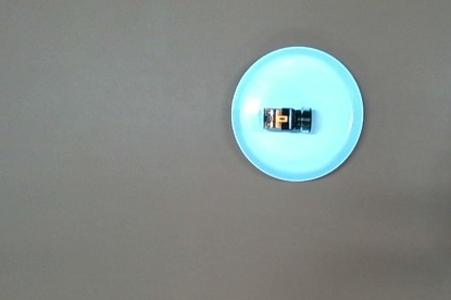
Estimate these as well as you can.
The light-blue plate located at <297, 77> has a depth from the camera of 59.4 centimetres.
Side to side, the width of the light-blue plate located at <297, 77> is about 18.4 centimetres.
